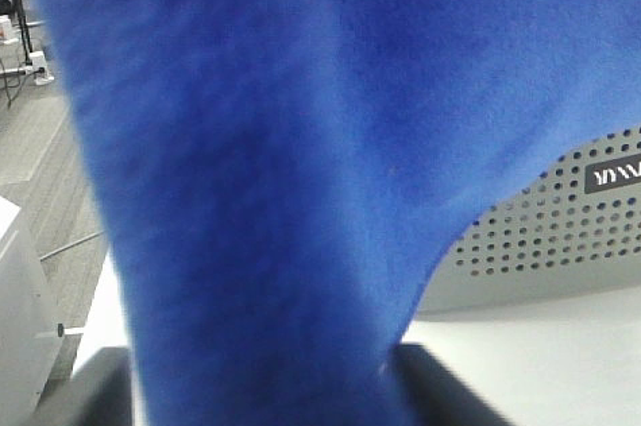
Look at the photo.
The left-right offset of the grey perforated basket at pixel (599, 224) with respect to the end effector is 0.235 m to the right.
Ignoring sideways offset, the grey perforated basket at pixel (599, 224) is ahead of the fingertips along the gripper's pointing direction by 0.315 m.
